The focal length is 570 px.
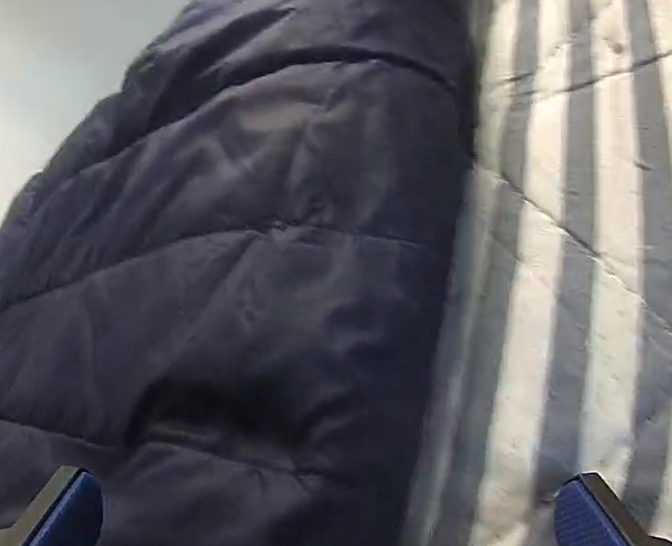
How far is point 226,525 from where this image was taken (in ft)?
0.366

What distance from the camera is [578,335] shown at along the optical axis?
128mm

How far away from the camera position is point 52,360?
0.180 metres

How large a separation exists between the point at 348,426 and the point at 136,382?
0.197ft

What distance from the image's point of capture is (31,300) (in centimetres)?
22.3

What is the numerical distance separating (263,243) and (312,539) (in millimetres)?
74

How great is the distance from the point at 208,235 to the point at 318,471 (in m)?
0.073

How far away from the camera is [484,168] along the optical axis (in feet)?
0.580

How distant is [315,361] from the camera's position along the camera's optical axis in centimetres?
12.4

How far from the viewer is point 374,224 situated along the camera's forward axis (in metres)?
0.143

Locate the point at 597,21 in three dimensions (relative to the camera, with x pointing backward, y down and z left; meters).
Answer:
(-0.170, -0.089, -0.091)

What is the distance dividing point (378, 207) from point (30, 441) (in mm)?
140

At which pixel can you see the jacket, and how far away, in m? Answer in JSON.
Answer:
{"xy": [244, 239], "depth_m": 0.148}

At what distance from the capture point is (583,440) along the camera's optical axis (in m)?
0.115

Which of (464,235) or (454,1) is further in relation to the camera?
(454,1)

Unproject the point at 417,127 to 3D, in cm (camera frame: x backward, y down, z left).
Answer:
(-16.0, -4.2, -2.4)

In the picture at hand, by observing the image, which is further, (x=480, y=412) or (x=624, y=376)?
(x=480, y=412)

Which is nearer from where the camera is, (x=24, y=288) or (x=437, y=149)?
(x=437, y=149)
